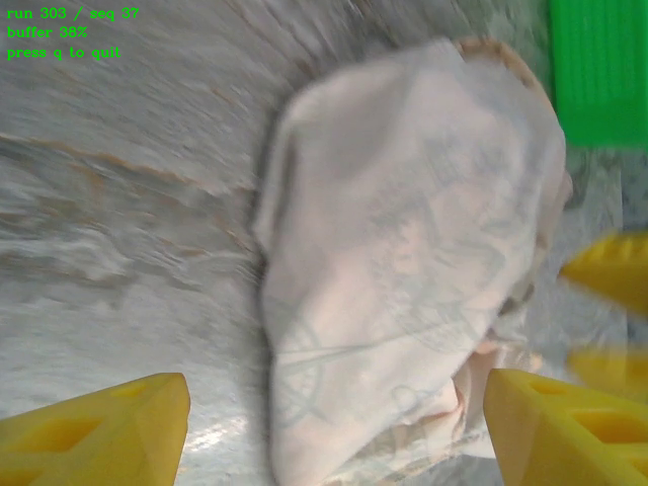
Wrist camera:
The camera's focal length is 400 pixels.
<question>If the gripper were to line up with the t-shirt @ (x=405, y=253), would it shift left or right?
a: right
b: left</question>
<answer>a</answer>
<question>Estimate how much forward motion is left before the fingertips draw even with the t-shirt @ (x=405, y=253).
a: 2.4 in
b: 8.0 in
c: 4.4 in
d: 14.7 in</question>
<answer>c</answer>
